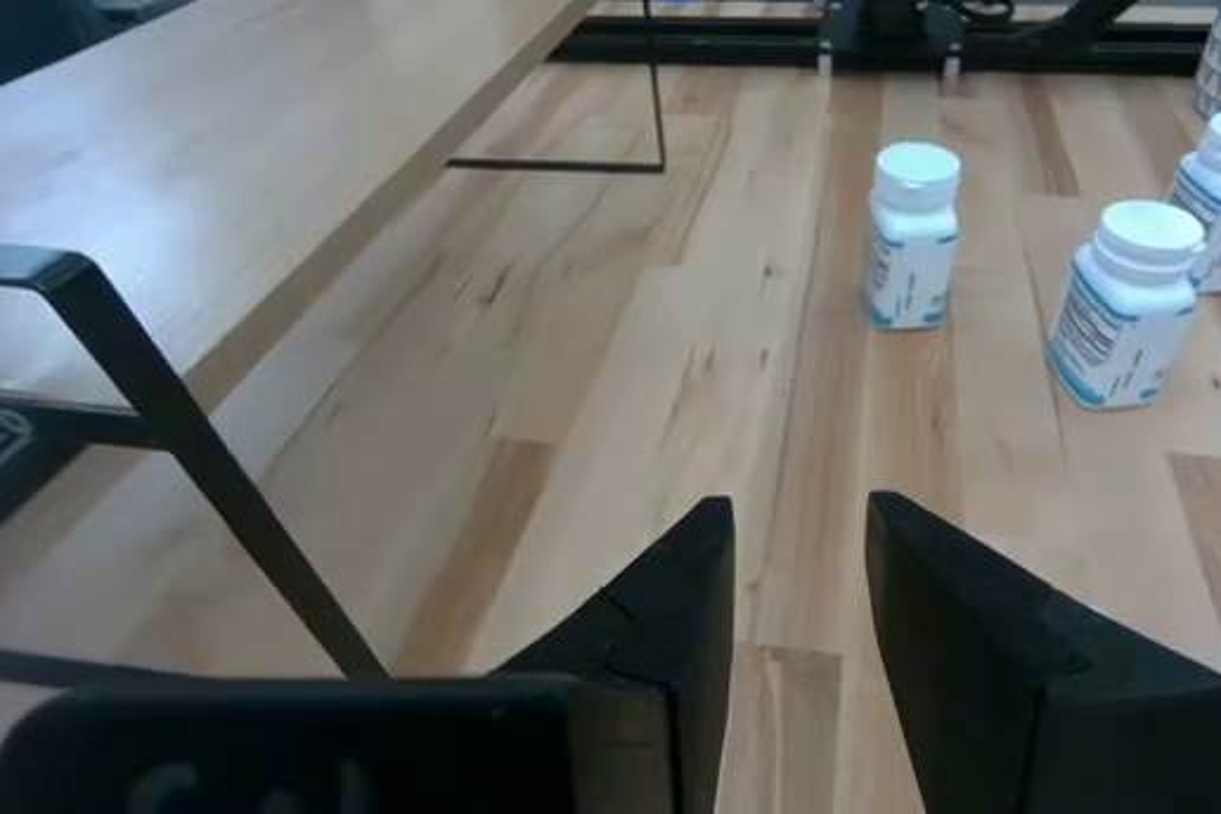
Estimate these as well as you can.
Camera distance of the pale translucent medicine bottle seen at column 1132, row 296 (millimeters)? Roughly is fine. roughly 313 mm
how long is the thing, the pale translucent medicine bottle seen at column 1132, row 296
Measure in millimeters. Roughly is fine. roughly 91 mm
